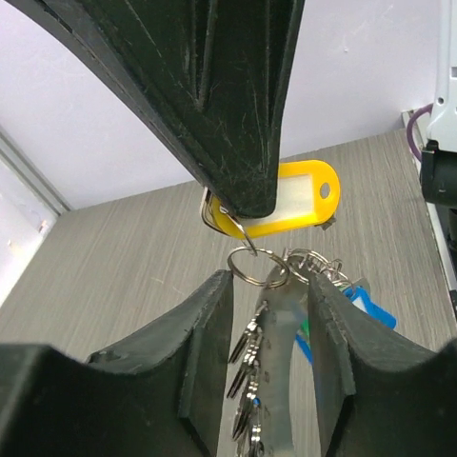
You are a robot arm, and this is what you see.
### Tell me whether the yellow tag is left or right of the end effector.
Right

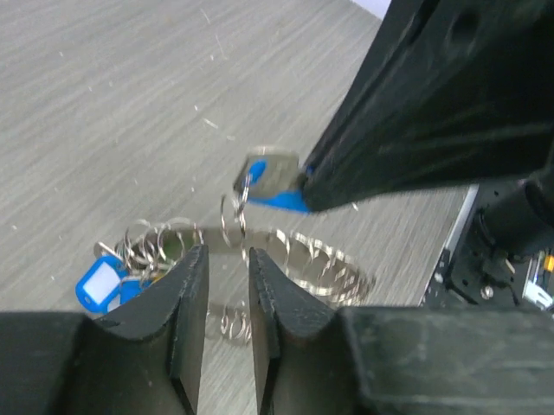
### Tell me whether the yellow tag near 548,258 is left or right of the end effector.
Right

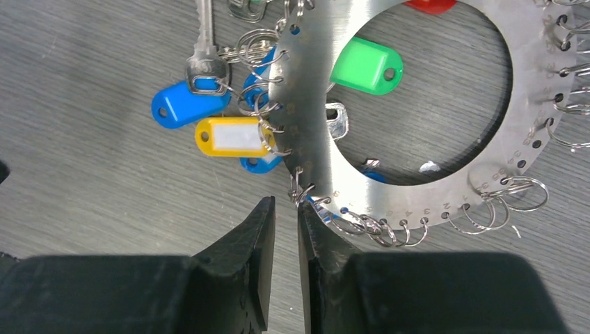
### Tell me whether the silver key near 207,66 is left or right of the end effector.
Left

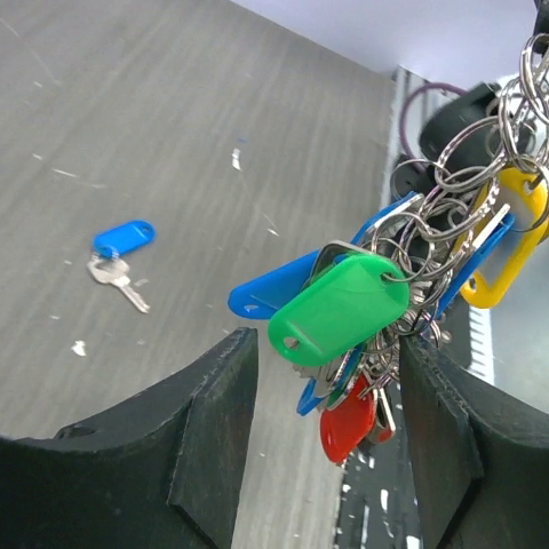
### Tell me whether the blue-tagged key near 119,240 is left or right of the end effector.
Left

